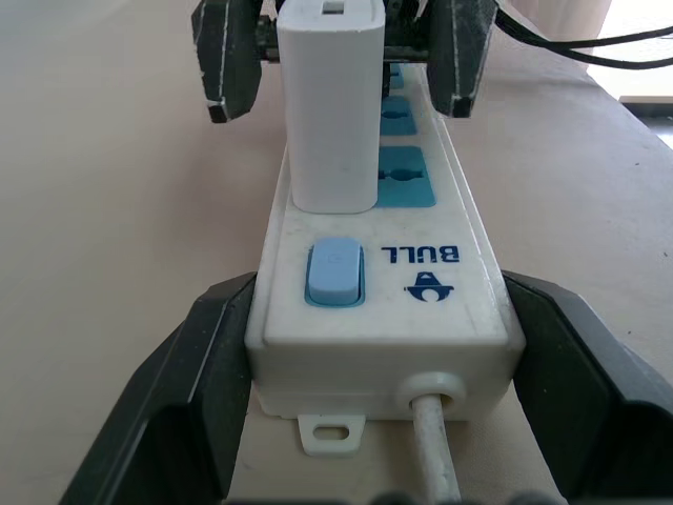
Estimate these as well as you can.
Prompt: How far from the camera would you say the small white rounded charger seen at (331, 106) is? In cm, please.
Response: 8.9

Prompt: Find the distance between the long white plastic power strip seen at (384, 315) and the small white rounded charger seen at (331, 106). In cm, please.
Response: 4.6

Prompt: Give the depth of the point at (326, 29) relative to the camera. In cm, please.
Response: 7.9

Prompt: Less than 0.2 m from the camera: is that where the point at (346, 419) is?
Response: Yes.

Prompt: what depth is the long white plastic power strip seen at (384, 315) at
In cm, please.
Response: 8.6

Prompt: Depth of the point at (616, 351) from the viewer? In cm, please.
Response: 6.5

